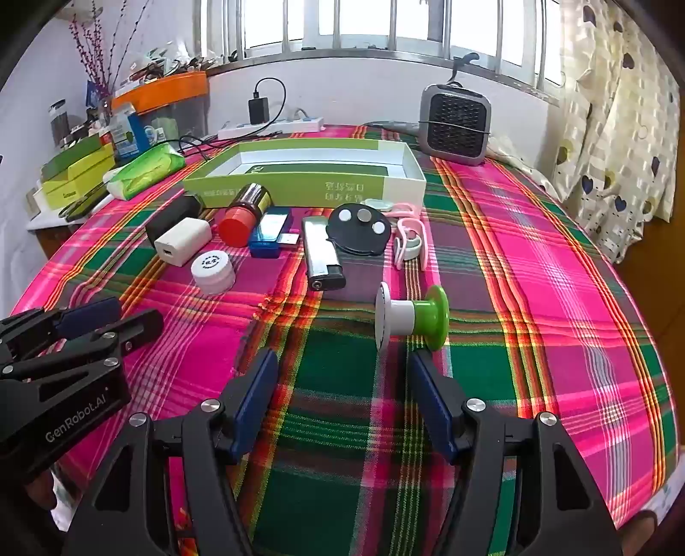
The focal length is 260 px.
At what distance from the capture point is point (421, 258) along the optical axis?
0.17 metres

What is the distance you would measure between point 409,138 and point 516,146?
33.2 cm

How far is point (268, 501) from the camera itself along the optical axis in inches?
2.95

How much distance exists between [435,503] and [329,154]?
1.219ft

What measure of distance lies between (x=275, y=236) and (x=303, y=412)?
120mm

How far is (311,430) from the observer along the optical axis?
0.326 feet

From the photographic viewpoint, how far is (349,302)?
0.15 metres

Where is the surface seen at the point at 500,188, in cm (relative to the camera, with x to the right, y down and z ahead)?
(22.6, -14.0, 30.6)

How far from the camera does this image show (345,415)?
10.5 centimetres

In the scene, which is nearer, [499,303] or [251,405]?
[251,405]

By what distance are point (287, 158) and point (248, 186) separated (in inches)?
6.25

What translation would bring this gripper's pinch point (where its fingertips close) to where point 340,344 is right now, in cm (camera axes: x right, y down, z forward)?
(-0.1, -0.7, 0.3)

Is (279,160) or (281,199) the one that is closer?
(281,199)

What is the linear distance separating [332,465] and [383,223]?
0.16m

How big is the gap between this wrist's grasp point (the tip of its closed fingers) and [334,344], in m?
0.009

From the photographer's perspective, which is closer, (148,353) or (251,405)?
(251,405)

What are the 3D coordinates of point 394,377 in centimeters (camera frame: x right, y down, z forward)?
(2.5, 4.3, 11.9)

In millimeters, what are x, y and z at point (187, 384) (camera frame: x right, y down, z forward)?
(-77, 49, 111)

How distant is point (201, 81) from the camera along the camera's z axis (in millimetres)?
482

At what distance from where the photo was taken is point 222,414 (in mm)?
70

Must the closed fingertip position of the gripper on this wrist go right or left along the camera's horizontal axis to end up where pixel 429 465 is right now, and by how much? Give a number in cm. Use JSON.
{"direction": "right", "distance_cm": 3.6}

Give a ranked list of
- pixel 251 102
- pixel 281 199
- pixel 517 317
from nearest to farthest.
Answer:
1. pixel 517 317
2. pixel 281 199
3. pixel 251 102

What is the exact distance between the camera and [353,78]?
506mm

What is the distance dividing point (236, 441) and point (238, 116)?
809mm

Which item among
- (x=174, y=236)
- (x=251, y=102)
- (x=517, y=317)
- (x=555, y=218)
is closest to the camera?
(x=517, y=317)

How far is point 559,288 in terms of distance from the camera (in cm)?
16.2

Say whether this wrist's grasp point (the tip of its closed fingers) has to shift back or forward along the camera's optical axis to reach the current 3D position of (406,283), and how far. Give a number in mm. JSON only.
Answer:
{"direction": "forward", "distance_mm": 36}
